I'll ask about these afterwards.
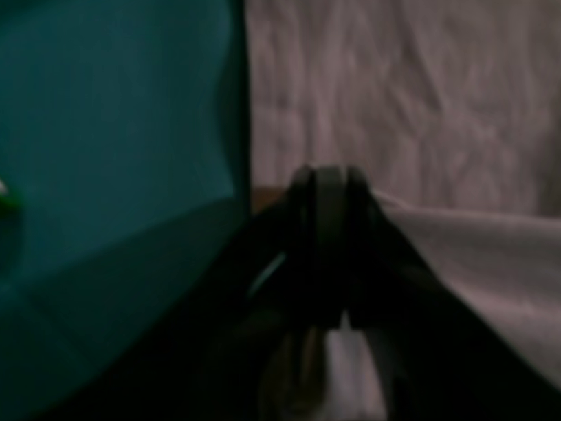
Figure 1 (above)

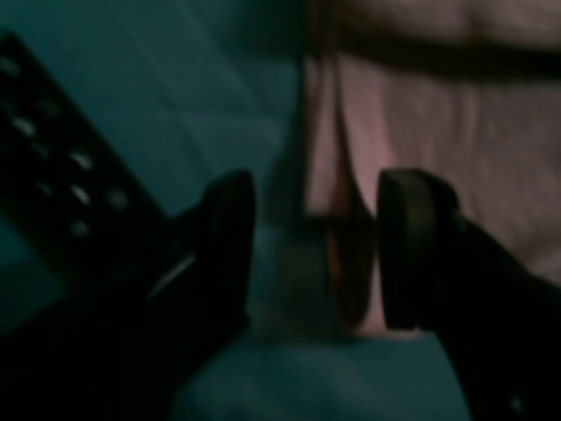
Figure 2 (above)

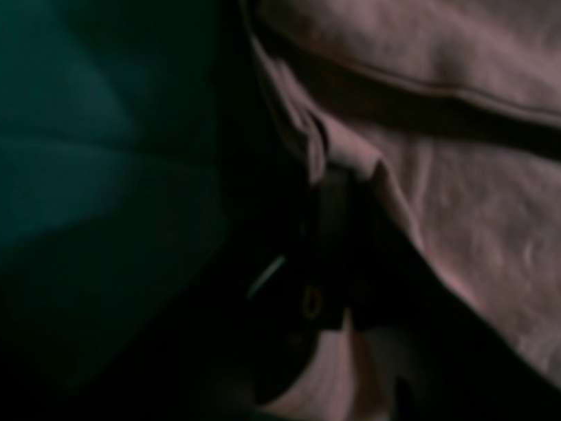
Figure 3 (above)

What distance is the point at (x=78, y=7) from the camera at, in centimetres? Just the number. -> 10.4
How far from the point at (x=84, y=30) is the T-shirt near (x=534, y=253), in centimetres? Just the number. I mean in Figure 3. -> 15.0
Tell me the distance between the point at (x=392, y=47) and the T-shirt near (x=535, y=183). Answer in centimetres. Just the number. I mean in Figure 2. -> 8.1
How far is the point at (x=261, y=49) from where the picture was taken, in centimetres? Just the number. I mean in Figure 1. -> 13.9
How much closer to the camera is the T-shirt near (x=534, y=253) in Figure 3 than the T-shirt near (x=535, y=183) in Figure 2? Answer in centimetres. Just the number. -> 2.2
